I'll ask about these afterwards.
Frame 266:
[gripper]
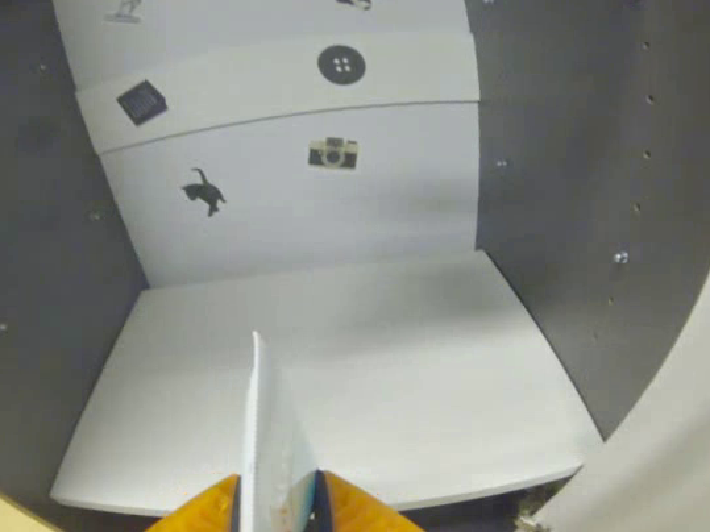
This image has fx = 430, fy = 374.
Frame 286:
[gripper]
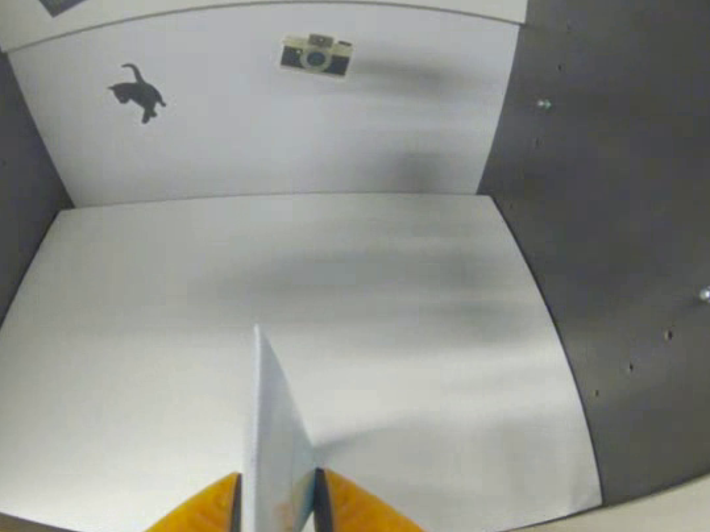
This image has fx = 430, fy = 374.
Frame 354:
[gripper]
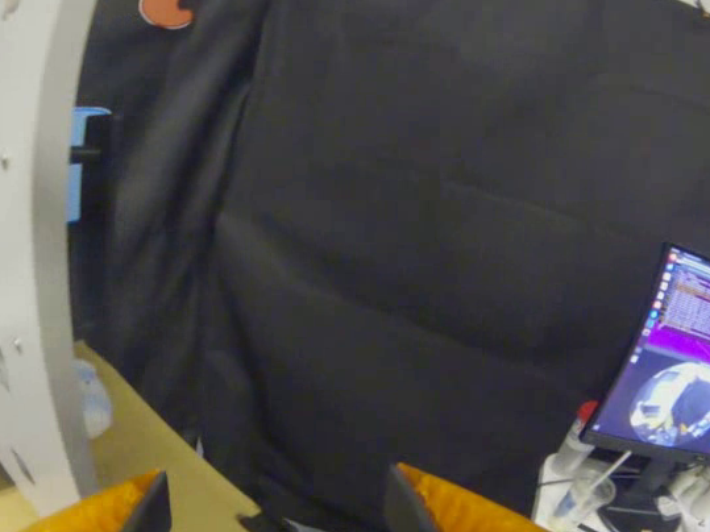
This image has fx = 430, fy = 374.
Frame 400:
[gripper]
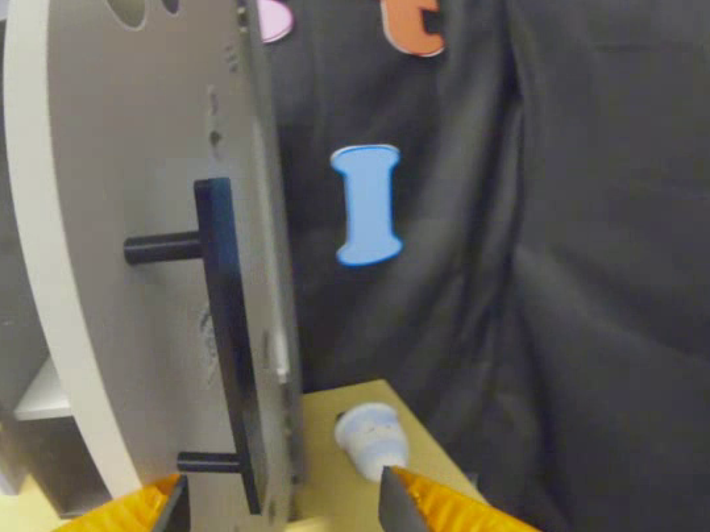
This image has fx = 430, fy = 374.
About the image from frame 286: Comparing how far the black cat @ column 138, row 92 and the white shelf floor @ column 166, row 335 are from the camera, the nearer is the white shelf floor.
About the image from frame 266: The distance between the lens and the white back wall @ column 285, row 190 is 39.4cm.
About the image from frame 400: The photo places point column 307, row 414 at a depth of 90.2cm.
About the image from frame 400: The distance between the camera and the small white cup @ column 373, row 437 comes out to 71.6cm.
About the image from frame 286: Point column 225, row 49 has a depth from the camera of 24.2cm.
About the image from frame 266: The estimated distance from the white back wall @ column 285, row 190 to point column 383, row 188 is 9.3cm.
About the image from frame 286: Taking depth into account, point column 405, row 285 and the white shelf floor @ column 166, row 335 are 14.1cm apart.
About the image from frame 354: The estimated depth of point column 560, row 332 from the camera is 80.7cm.
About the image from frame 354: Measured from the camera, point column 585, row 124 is 73.2cm away.
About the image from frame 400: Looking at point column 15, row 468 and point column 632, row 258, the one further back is point column 632, row 258.
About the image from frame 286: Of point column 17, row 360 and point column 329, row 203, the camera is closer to point column 17, row 360.
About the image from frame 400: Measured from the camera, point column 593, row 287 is 92.0cm away.
